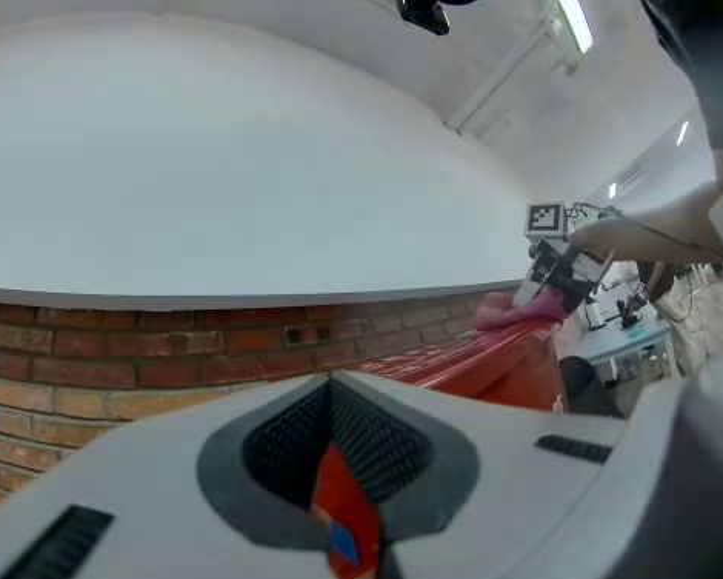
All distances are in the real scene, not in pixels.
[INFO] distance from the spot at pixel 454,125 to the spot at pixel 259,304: 84.8 inches.
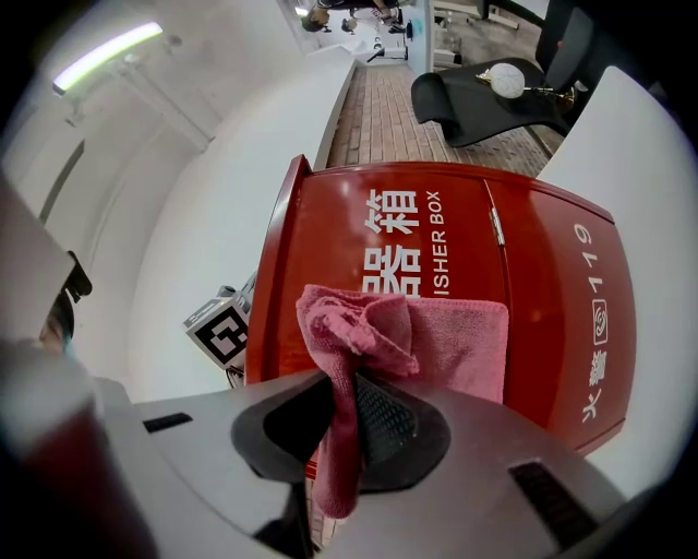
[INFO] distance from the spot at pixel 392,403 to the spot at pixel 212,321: 7.4 inches.
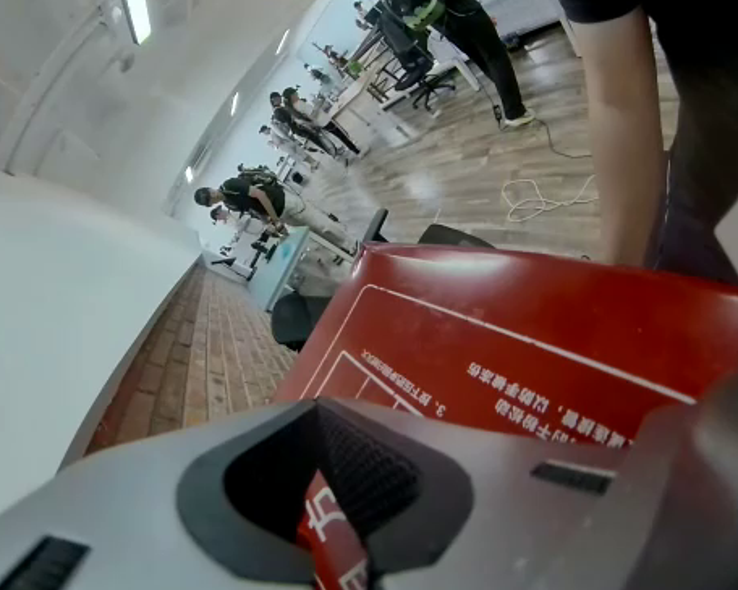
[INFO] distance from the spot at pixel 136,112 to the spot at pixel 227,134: 53.6 inches.
